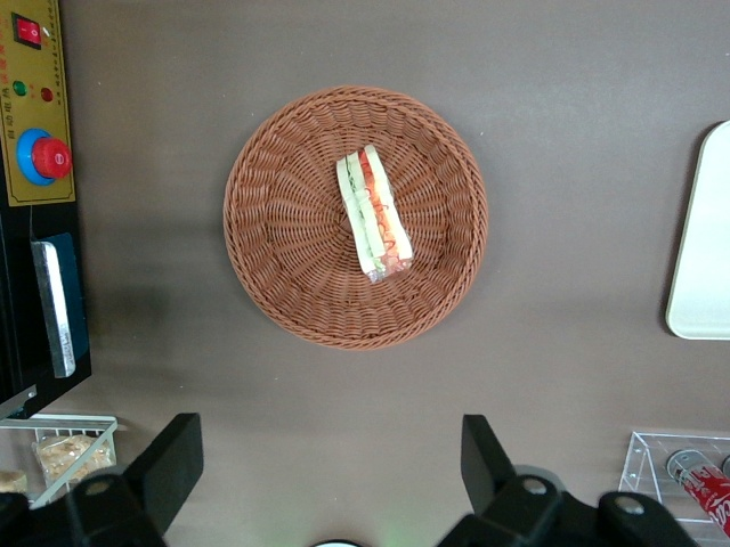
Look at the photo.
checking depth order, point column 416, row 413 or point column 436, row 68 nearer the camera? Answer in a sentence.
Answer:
In the depth comparison of point column 416, row 413 and point column 436, row 68, the closer one is point column 436, row 68.
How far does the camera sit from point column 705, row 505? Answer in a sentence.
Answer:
The camera sees point column 705, row 505 at a depth of 548 millimetres.
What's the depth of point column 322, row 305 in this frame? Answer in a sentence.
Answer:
From where the picture was taken, point column 322, row 305 is about 554 millimetres away.
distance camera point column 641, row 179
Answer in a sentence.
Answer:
Relative to the camera, point column 641, row 179 sits at a depth of 515 millimetres.
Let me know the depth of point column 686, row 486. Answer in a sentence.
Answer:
In camera coordinates, point column 686, row 486 has a depth of 584 millimetres.
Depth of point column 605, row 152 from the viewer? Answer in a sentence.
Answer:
From the look of it, point column 605, row 152 is 508 millimetres from the camera.
